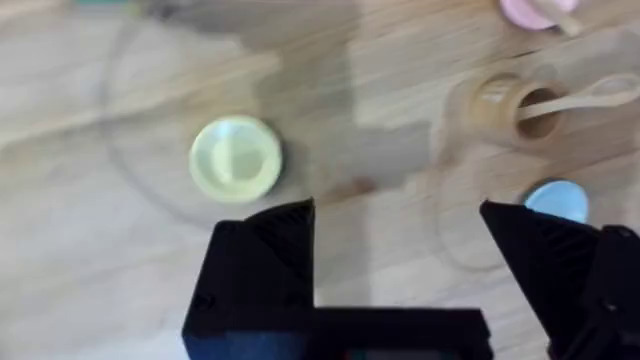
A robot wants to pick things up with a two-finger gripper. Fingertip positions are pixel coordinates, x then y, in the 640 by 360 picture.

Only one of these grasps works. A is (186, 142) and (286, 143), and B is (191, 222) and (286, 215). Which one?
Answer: A

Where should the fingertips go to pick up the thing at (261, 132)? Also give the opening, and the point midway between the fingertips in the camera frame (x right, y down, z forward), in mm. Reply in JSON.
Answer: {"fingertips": [[188, 143], [283, 173]], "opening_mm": 90, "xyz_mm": [-74, -23, 337]}

